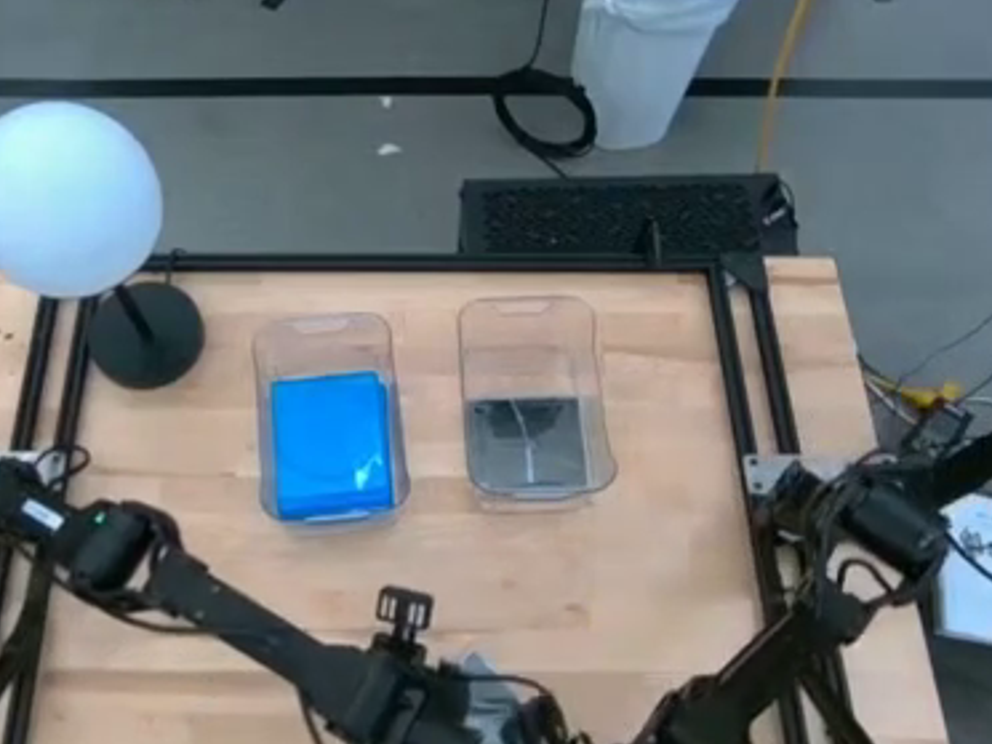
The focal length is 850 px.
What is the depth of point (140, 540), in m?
0.732
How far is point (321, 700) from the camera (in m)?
0.685
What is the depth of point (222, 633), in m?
0.681
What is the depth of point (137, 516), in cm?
74.1
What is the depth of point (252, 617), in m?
0.690
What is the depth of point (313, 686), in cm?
68.8
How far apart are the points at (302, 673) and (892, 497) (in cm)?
48.3
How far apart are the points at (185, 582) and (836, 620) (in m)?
0.503
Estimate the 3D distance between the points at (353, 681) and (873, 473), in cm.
44.6
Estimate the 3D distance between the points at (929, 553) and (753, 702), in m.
0.183
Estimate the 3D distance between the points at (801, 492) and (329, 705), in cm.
54.4
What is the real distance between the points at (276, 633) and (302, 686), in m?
0.048
